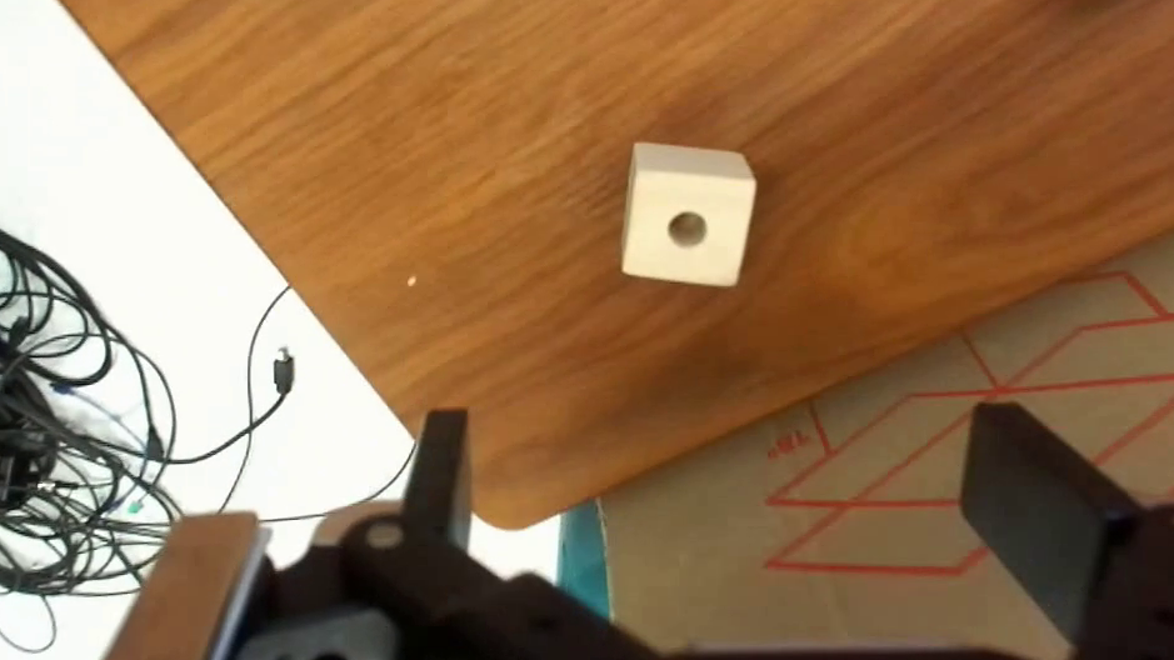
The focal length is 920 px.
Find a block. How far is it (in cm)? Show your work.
Location: (693, 184)
Opposite edges: (681, 281), (696, 149)
Apparent size = √((696 - 681)² + (281 - 149)²) = 133 px
True size ≈ 3.5 cm
Depth = focal length × true size / apparent size = 920 × 3.5 / 133 = 24.2 cm
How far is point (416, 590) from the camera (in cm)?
10.2
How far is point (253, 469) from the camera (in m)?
1.270
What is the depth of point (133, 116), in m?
1.067
